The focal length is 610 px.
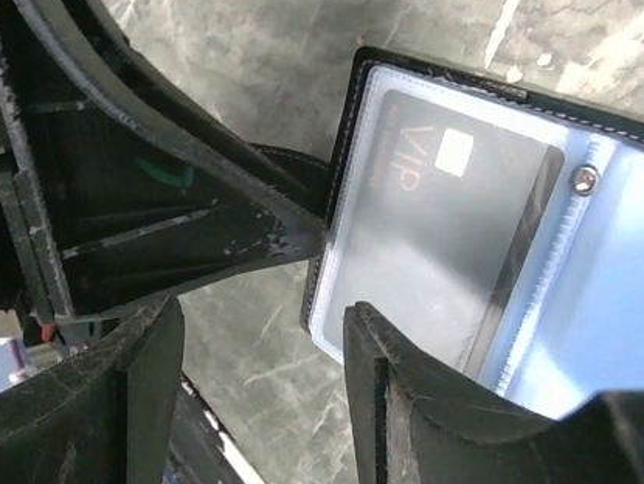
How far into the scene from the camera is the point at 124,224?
171mm

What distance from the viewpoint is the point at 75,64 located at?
137mm

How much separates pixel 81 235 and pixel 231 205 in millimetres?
44

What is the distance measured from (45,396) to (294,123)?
0.15 metres

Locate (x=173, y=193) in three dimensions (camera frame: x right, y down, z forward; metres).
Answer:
(-0.043, -0.014, 0.173)

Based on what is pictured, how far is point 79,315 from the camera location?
0.561ft

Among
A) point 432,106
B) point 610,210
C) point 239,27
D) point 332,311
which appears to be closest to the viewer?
point 610,210

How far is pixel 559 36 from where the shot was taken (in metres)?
0.15

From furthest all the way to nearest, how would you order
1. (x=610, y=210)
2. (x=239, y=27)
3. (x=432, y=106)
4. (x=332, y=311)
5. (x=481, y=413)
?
(x=239, y=27), (x=332, y=311), (x=432, y=106), (x=610, y=210), (x=481, y=413)

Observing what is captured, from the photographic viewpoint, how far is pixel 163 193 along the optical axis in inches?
6.80

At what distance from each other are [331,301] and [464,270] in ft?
0.18

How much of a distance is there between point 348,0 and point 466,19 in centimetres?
4.4

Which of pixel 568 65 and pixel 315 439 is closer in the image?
pixel 568 65

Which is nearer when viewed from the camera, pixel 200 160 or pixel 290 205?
pixel 200 160

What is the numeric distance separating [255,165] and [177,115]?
2.9 centimetres

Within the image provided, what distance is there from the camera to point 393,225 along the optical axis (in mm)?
186

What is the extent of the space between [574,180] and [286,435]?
6.18 inches

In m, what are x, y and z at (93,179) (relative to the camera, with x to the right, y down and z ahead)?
(-0.063, -0.017, 0.164)

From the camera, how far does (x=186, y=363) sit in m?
0.30

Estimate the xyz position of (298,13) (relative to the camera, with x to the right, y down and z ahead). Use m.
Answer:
(-0.008, -0.079, 0.210)

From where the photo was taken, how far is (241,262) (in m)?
0.19

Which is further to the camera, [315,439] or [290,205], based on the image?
[315,439]

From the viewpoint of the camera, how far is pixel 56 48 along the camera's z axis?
0.13 metres
